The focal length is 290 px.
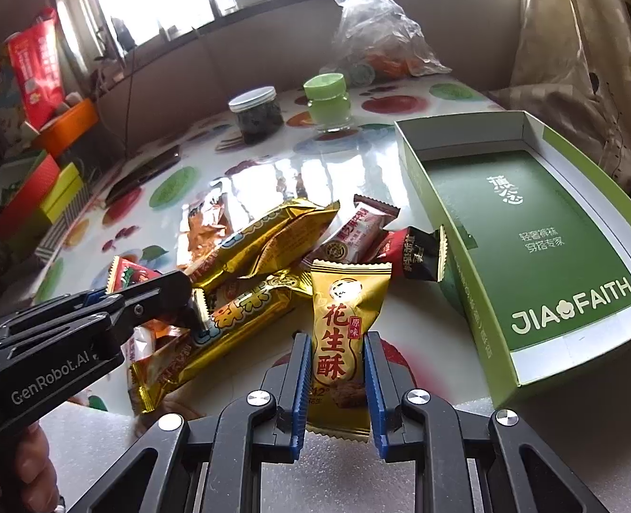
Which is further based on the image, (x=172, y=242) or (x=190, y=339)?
(x=172, y=242)

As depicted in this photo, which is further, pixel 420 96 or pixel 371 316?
pixel 420 96

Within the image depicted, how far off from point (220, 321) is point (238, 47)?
0.624m

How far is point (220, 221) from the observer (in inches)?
9.93

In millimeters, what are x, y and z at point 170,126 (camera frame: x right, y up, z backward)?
(-359, 320, -604)

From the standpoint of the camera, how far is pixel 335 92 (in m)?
0.314

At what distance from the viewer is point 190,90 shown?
0.562 meters

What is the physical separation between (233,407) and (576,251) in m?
0.211

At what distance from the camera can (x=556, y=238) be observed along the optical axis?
148 mm

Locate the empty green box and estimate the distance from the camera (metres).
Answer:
(556, 239), 0.148 metres

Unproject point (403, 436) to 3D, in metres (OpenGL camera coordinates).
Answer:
(0.023, -0.047, -0.064)

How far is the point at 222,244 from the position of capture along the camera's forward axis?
0.633 ft

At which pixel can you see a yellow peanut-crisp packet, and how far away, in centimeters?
(342,321), 11.7 centimeters

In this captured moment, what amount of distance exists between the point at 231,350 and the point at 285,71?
1.972 feet

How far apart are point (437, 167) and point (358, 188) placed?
7.5cm

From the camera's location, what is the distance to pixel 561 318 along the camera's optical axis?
0.114 metres

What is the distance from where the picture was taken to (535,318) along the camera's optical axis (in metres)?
0.121

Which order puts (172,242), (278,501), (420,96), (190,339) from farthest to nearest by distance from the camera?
(420,96) > (172,242) > (190,339) > (278,501)

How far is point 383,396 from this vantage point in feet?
0.249
